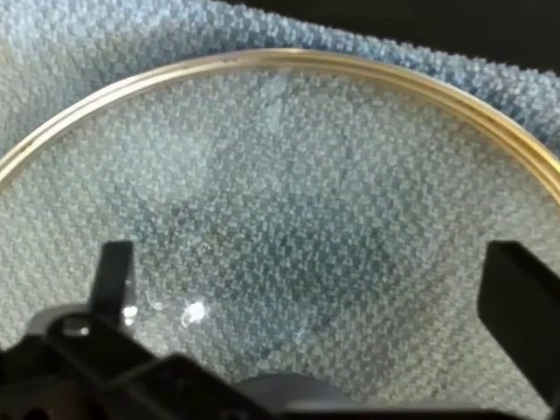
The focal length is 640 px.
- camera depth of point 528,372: 14.8 cm
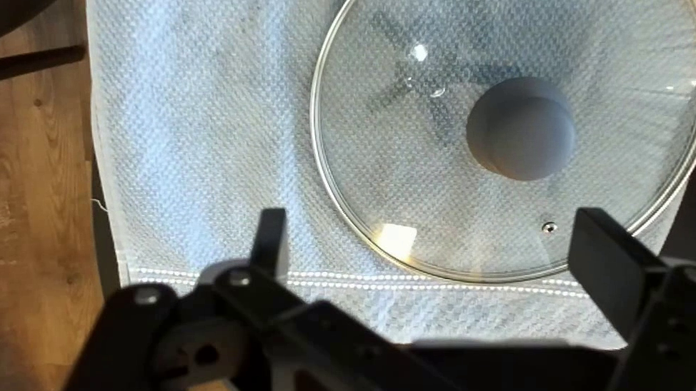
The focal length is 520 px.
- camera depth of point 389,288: 42.0 cm
